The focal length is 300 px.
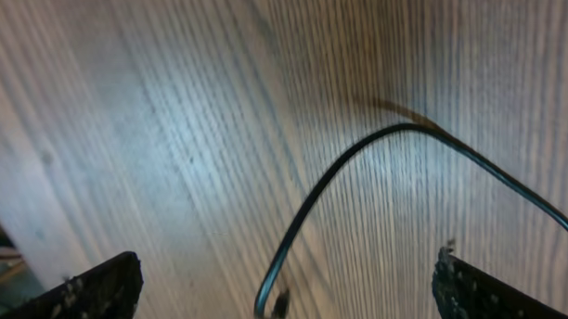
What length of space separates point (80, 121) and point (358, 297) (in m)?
0.23

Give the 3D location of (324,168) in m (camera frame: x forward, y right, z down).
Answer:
(0.184, 0.025, 0.005)

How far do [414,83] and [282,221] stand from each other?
11.8 centimetres

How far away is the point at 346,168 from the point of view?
0.596ft

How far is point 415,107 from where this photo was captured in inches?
6.34

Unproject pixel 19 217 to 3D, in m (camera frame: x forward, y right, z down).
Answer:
(0.252, -0.220, 0.048)

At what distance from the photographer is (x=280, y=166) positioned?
0.621ft

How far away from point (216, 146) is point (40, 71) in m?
0.12

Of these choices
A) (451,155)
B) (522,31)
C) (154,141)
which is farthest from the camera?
(154,141)

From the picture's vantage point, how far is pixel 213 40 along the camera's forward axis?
0.17 meters

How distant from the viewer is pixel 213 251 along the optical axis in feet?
0.75

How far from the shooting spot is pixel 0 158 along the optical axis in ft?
0.76

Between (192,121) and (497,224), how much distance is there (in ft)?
0.64

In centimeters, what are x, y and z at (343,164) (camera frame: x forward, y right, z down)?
(18.0, 3.6, 0.3)

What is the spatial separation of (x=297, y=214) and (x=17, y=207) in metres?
0.23

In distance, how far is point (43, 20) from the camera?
0.18 meters

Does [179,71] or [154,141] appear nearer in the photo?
[179,71]

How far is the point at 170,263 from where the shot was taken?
0.24 meters

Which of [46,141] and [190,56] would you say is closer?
[190,56]

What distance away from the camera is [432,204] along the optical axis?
0.18 meters

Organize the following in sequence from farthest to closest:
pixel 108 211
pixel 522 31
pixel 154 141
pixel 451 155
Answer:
pixel 108 211 → pixel 154 141 → pixel 451 155 → pixel 522 31

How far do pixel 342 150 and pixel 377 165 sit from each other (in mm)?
22

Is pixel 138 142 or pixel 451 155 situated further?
pixel 138 142
